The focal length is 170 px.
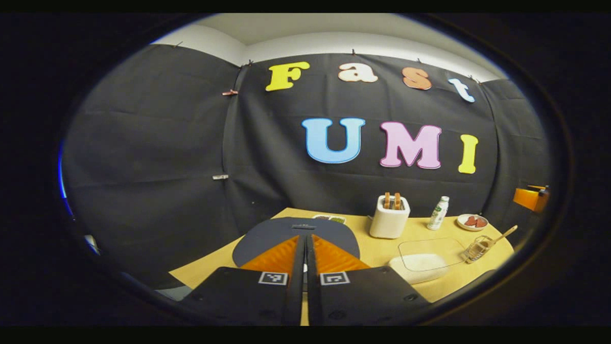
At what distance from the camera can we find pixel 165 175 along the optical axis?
634mm

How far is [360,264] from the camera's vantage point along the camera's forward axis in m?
0.09

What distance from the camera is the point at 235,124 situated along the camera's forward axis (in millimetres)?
978

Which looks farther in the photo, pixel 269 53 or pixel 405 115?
pixel 269 53

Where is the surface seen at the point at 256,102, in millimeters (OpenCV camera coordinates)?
(-321, -515, 941)

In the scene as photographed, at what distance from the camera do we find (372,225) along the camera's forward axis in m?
0.61

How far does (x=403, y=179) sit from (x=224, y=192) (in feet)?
3.75

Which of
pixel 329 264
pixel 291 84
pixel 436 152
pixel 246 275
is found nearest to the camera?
pixel 246 275

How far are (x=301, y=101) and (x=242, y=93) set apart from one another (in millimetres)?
437

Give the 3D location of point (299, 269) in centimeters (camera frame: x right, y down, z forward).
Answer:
(-0.4, 6.7, 8.2)

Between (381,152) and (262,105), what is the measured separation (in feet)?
2.58

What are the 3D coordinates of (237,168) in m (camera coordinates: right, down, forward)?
(-0.454, -0.027, 1.018)

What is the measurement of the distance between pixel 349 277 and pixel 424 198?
94.9cm

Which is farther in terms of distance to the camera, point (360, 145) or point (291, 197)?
point (291, 197)

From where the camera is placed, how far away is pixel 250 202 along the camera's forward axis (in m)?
1.04

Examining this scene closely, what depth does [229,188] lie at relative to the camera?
41.14 inches

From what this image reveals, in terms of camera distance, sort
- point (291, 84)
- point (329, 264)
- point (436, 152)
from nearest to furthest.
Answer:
point (329, 264)
point (436, 152)
point (291, 84)

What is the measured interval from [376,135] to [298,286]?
86.7 cm

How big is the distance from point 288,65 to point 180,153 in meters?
0.92

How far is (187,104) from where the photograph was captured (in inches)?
27.04

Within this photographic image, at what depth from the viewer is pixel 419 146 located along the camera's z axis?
71.1 centimetres

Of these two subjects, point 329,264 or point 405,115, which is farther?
point 405,115

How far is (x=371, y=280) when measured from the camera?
0.06 metres
